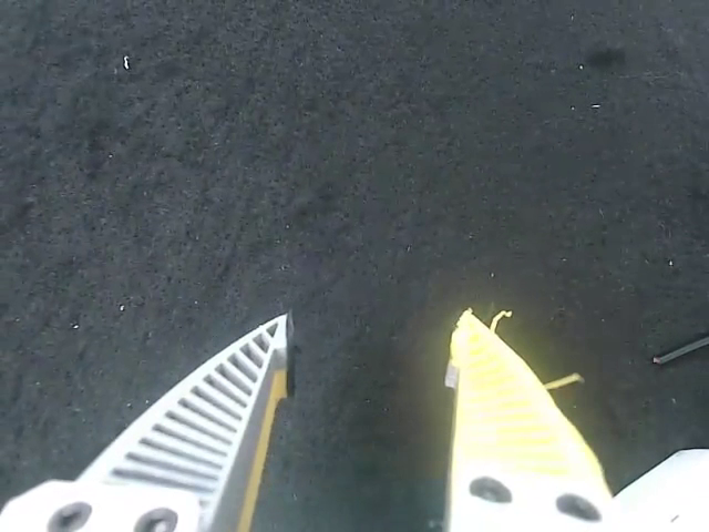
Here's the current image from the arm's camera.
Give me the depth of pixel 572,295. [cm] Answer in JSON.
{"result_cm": 21.3}
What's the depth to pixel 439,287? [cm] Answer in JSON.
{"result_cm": 20.9}
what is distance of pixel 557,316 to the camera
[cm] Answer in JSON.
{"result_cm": 20.8}
